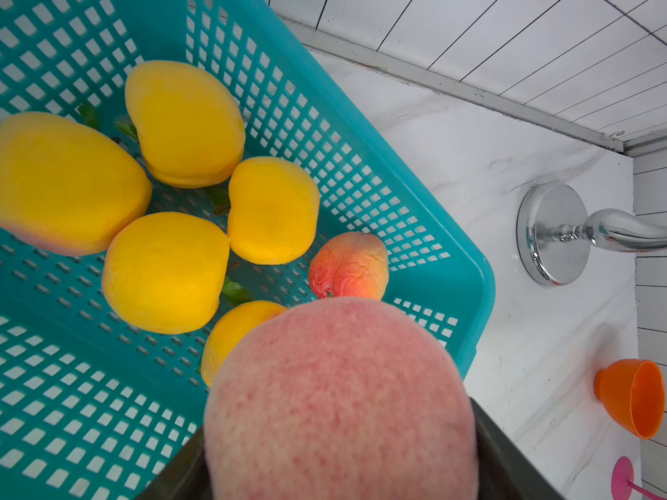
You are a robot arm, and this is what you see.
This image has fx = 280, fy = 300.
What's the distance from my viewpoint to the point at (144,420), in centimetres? 20 cm
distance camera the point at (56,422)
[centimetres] 16 cm
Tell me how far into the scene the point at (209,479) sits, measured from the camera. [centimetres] 7 cm
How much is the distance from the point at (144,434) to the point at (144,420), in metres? 0.01 m
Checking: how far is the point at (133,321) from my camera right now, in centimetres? 18 cm
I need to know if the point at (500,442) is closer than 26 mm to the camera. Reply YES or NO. NO
